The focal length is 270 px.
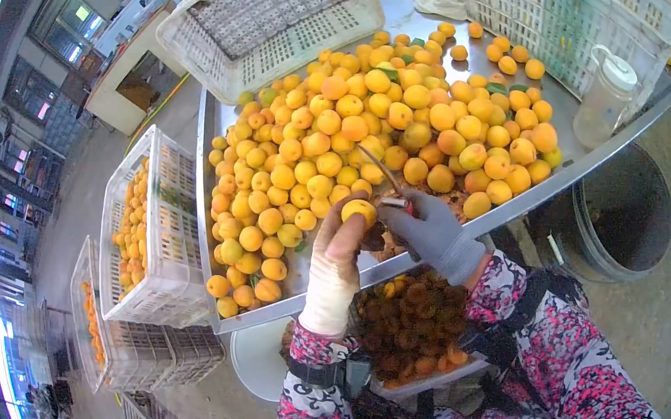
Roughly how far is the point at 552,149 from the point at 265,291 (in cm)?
54.7

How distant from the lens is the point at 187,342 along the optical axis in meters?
0.78

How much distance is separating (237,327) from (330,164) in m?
0.34

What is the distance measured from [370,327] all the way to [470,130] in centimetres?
45.3

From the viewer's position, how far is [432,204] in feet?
0.88

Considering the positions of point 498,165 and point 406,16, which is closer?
point 498,165

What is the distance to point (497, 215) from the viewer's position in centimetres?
33.5

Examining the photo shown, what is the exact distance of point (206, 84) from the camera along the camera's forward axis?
62.7cm

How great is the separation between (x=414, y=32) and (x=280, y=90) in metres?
0.39

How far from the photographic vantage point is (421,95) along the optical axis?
40.0 centimetres

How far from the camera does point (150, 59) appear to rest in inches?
80.65

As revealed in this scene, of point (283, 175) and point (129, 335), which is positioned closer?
point (283, 175)

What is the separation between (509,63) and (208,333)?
1269mm

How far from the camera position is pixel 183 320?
2.263 ft

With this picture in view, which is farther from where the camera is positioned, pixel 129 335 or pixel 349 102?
pixel 129 335

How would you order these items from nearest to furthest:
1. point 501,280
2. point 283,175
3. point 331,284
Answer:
point 501,280
point 331,284
point 283,175

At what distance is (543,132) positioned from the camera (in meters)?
0.32

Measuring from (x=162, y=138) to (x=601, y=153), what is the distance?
1057 millimetres

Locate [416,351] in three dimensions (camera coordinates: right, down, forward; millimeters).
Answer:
(160, 289, 479)

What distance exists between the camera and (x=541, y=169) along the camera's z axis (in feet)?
1.10

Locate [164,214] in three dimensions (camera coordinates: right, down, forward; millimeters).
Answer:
(-418, 16, 566)

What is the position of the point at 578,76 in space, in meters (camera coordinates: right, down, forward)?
(0.483, -0.266, 0.327)

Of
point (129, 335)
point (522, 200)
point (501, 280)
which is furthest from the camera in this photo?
point (129, 335)
